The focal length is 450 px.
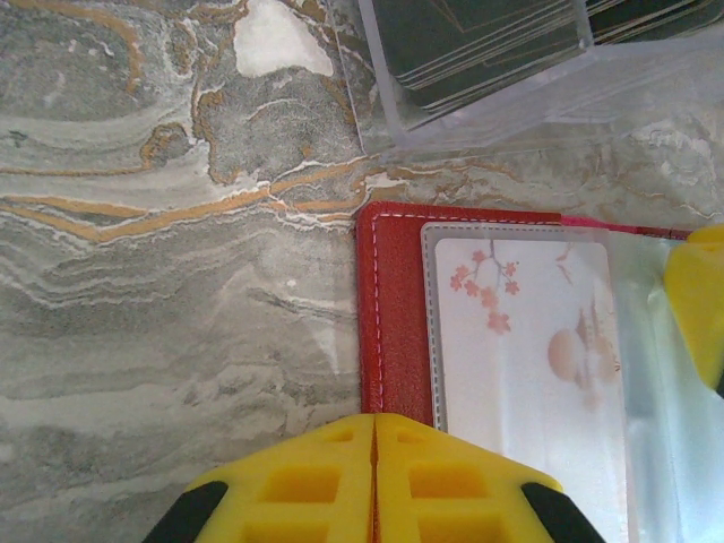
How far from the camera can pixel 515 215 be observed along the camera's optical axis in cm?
11.3

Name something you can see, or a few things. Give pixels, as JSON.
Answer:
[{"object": "clear plastic box", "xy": [532, 96]}]

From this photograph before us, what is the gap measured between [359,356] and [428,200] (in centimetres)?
4.1

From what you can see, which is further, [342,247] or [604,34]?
[342,247]

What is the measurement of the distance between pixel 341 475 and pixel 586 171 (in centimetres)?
11.8

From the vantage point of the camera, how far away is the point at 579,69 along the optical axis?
7.1 cm

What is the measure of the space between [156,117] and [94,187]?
17mm

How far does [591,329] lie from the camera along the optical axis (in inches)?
4.60

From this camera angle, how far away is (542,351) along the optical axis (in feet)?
0.357

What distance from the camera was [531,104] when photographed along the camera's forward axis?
0.283 feet

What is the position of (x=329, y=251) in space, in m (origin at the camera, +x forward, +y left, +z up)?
(0.096, 0.008, 0.004)

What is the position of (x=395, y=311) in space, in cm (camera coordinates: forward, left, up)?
(9.6, -0.6, -0.8)

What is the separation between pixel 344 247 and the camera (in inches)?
3.83

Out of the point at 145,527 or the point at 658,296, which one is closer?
the point at 145,527

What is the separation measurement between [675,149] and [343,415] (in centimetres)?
15.5

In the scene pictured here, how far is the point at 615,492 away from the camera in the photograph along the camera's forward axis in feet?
0.373

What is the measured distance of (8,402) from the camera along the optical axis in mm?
69

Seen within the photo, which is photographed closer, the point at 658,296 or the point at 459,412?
the point at 459,412
